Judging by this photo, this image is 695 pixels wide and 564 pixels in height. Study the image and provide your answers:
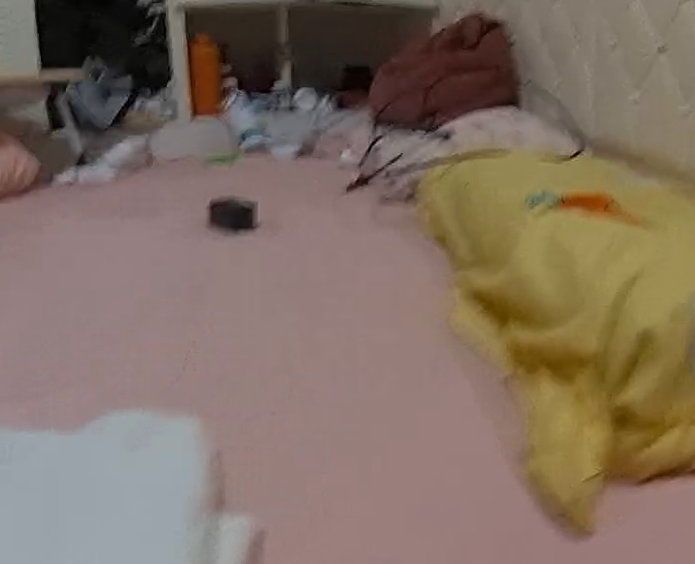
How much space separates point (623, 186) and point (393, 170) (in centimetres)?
41.2

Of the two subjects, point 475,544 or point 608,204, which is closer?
point 475,544

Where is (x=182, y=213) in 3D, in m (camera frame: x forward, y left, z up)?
(0.849, 0.234, 0.105)

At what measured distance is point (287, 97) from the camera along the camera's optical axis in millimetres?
1507

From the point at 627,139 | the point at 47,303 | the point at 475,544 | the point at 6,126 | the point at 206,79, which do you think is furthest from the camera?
the point at 206,79

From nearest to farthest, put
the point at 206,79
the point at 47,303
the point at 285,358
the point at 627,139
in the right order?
the point at 285,358 < the point at 47,303 < the point at 627,139 < the point at 206,79

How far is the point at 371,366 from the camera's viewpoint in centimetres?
43.1

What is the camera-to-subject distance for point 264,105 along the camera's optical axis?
57.18 inches

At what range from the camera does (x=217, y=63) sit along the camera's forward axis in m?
1.40

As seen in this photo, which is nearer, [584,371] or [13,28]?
[584,371]

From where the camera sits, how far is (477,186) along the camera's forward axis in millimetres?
627

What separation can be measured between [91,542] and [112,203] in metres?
0.82

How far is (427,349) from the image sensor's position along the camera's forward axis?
0.46 meters

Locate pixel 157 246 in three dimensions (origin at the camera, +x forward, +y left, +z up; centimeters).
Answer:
(70.4, 22.7, 4.8)

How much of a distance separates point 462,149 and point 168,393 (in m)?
0.60

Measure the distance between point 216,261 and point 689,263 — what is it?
470mm

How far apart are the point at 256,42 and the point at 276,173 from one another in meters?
0.57

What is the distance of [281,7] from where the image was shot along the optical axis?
4.548 ft

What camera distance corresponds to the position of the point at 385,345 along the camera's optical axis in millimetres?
465

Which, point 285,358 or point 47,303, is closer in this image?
point 285,358

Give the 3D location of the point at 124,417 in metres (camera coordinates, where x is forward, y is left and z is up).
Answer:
(0.301, 0.120, -0.071)

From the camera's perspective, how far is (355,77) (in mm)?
1673

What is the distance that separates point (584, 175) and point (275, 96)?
1.03 meters
